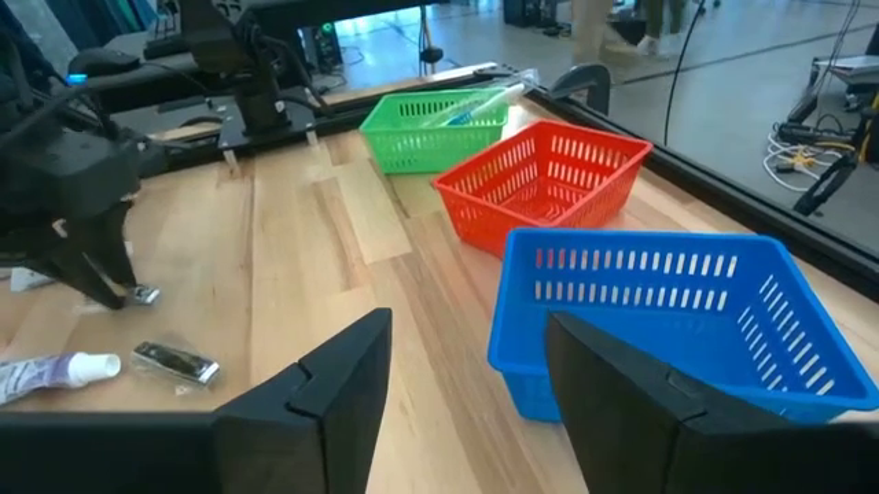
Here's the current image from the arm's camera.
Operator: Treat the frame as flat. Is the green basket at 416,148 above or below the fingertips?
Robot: above
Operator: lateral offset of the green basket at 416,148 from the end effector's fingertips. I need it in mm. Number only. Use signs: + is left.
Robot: 31
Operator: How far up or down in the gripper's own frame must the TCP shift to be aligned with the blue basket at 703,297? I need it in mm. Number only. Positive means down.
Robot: 66
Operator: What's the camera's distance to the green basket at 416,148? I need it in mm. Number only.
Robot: 467
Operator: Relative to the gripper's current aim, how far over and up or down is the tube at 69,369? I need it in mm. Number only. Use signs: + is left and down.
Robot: (249, 119)
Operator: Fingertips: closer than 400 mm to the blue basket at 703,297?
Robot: yes
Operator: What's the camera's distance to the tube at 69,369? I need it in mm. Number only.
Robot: 286
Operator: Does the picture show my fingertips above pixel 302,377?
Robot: yes
